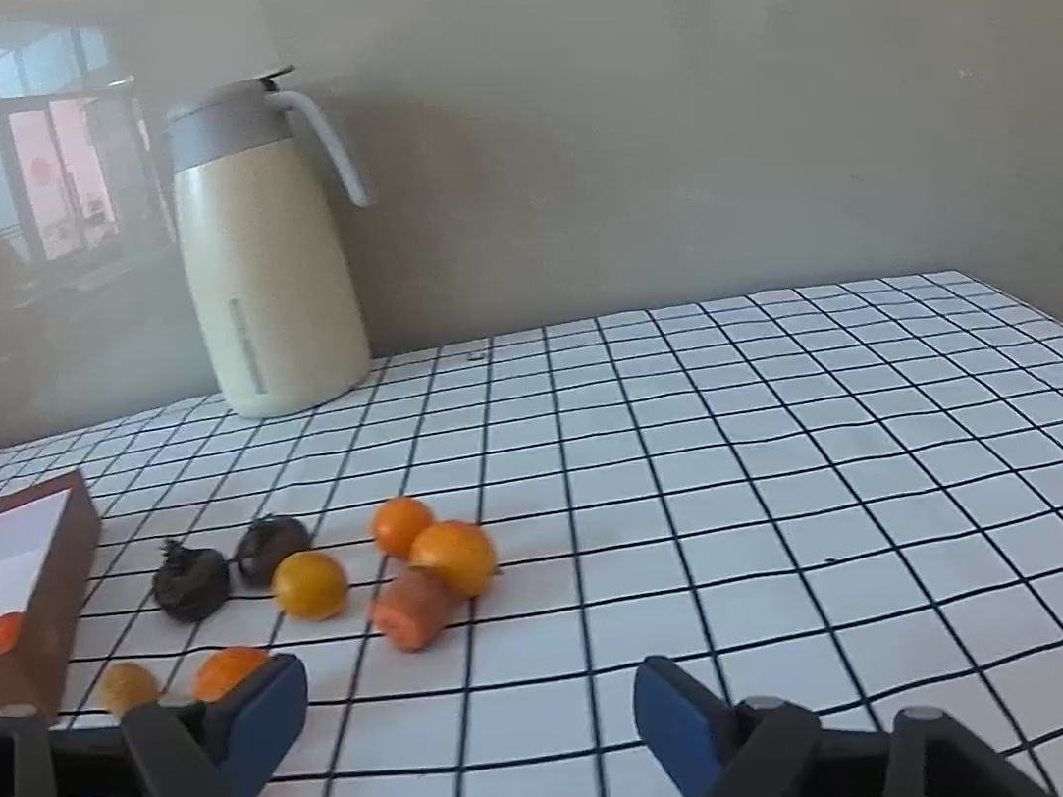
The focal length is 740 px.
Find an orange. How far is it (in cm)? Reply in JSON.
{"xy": [453, 548], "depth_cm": 30.5}
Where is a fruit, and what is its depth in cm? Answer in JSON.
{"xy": [306, 583], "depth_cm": 31.4}
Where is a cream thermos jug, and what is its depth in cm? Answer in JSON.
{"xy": [257, 234], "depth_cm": 50.6}
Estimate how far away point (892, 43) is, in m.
0.493
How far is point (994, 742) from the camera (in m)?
0.182
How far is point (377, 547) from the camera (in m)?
0.354
